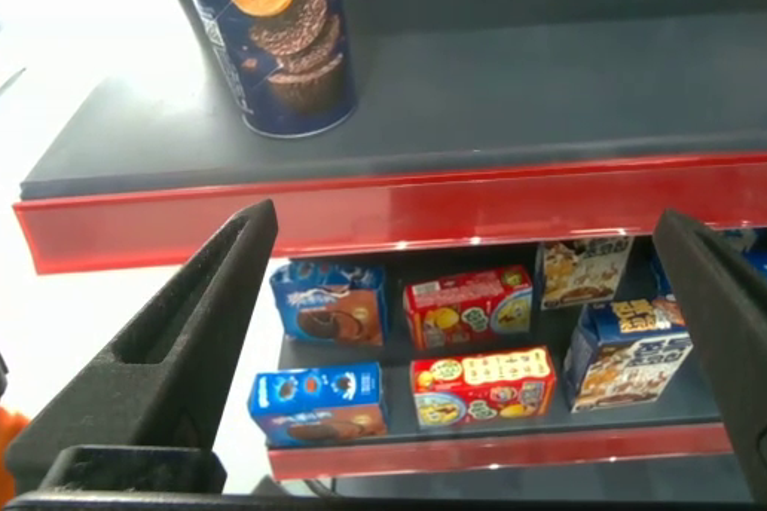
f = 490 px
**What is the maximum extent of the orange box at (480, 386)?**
14.6 cm

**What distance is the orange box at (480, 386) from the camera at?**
49.5 cm

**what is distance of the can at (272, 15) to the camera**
20.7 cm

